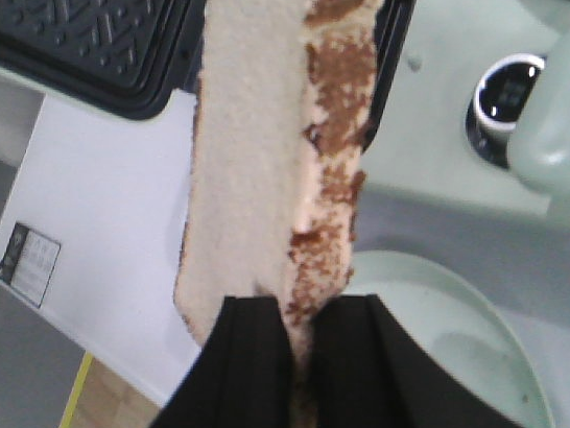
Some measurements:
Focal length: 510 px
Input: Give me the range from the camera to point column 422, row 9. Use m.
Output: I'd say 0.270 meters.
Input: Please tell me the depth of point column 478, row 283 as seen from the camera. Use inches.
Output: The depth is 10.9 inches.
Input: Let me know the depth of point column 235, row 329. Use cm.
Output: Its depth is about 10.7 centimeters.
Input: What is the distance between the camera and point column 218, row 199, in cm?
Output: Approximately 14.6 centimeters.
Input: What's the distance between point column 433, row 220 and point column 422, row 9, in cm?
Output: Somewhere around 11.7 centimeters.
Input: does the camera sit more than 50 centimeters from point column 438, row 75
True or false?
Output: False.
